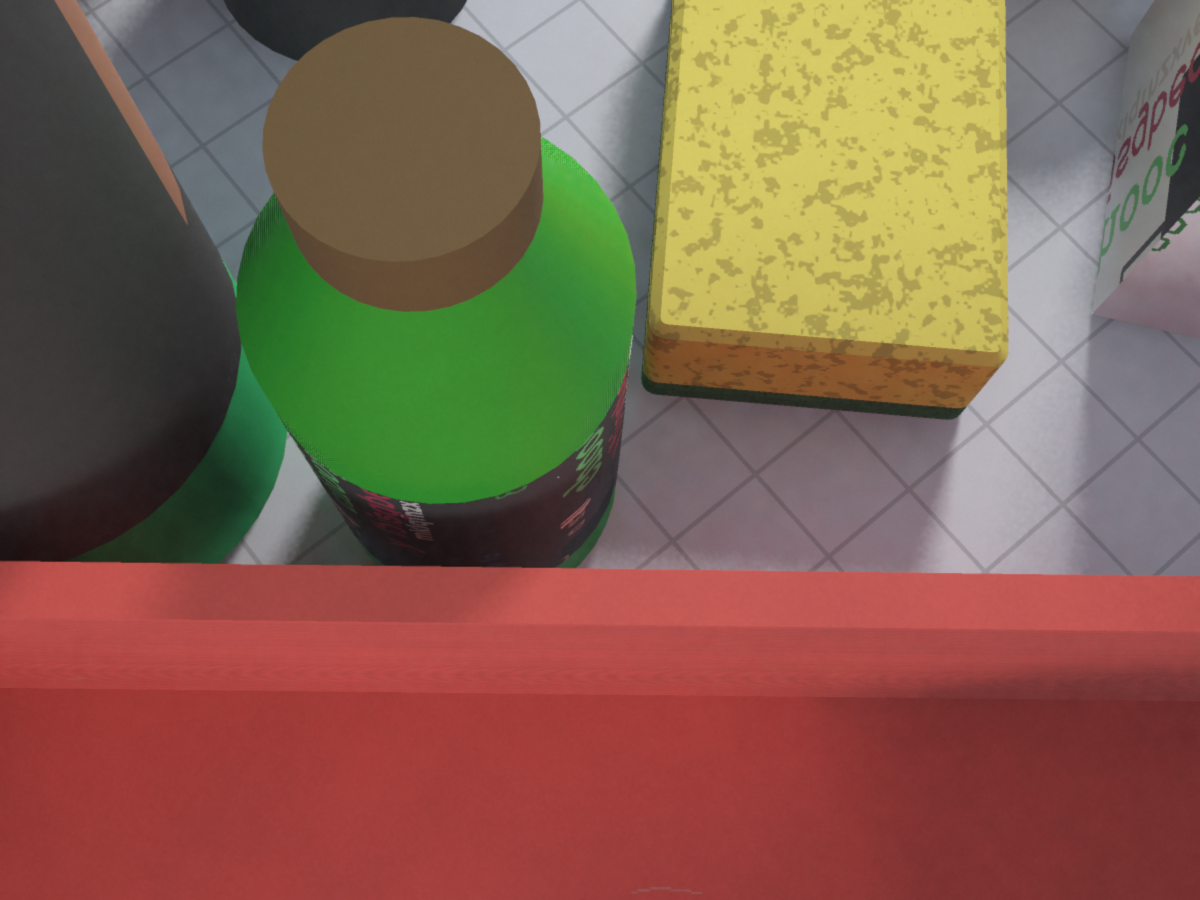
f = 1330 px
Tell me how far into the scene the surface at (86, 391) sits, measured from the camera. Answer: roughly 0.178 m
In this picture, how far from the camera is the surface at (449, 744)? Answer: roughly 0.246 m
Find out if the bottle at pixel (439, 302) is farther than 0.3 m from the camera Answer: no
